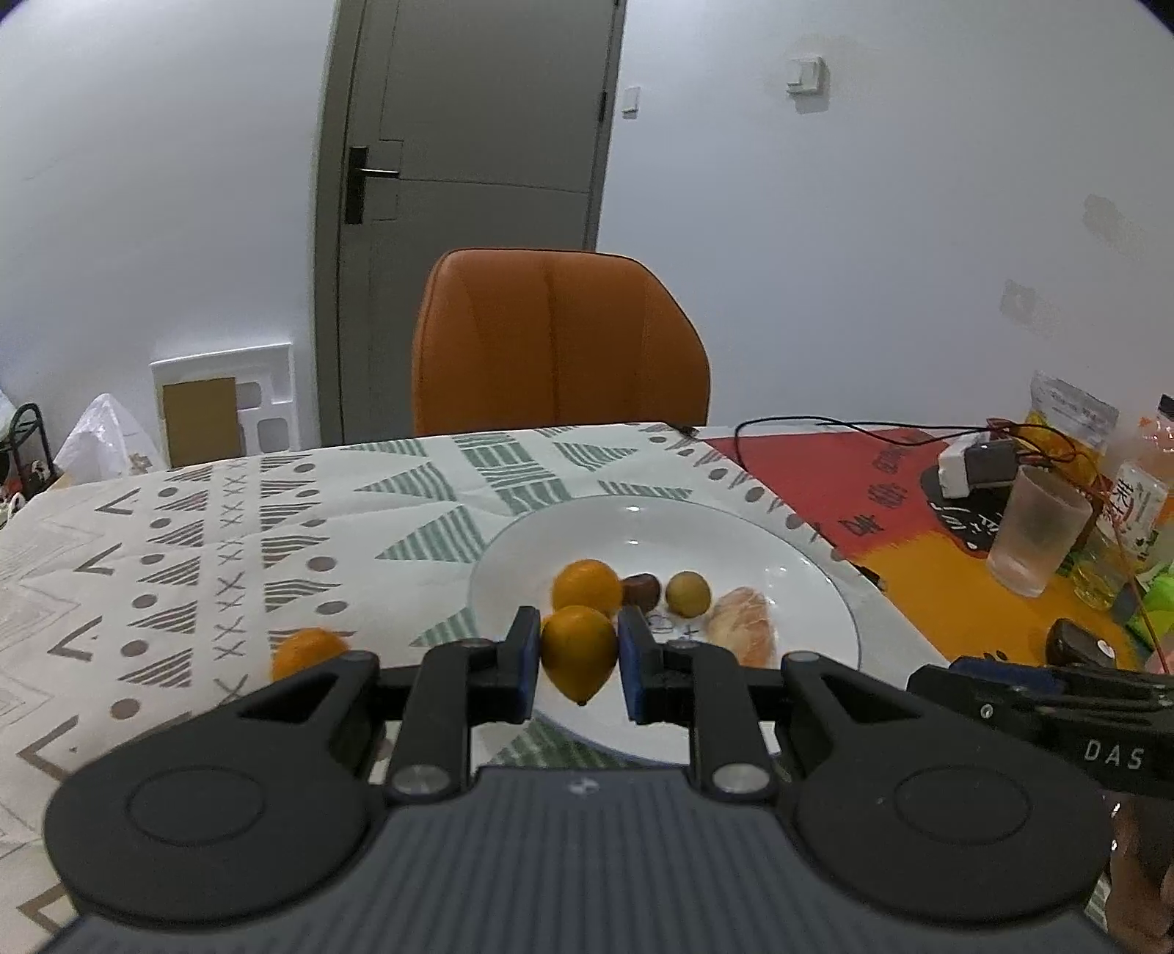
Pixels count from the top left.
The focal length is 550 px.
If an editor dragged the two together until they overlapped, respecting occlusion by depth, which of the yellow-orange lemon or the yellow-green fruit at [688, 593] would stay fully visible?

the yellow-orange lemon

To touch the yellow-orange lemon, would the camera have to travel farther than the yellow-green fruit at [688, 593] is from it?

no

